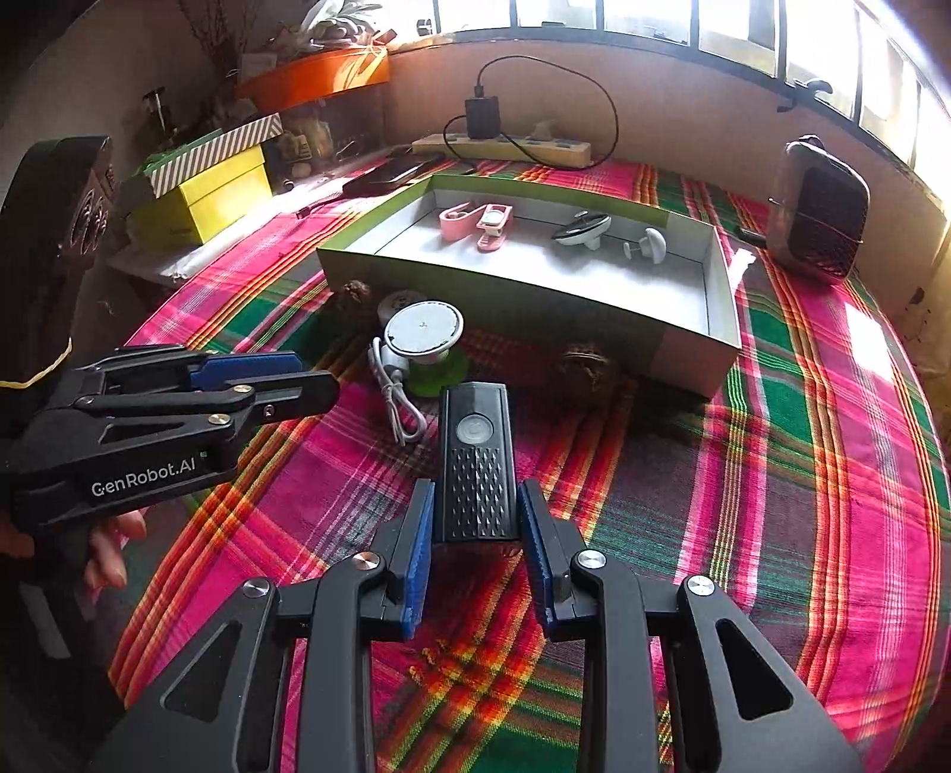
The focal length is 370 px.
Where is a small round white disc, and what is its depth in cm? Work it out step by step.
Position in the image: (424, 328)
Endpoints: (385, 339), (462, 318)
Apparent size = sqrt((462 - 385)**2 + (339 - 318)**2) = 80 px
Real size ~ 3.4 cm
Distance from the camera = focal length * real size / apparent size = 370 * 3.4 / 80 = 15.7 cm
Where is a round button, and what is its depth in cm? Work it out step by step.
Position in the image: (474, 430)
Endpoints: (456, 429), (493, 429)
Apparent size = 493 - 456 = 37 px
Real size ~ 1.3 cm
Distance from the camera = focal length * real size / apparent size = 370 * 1.3 / 37 = 13.0 cm
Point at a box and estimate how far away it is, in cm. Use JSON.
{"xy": [665, 320], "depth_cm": 13.8}
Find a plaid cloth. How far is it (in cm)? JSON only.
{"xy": [724, 505], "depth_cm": 12.2}
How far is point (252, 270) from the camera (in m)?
0.275
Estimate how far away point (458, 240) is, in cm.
25.8
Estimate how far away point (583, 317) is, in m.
0.159
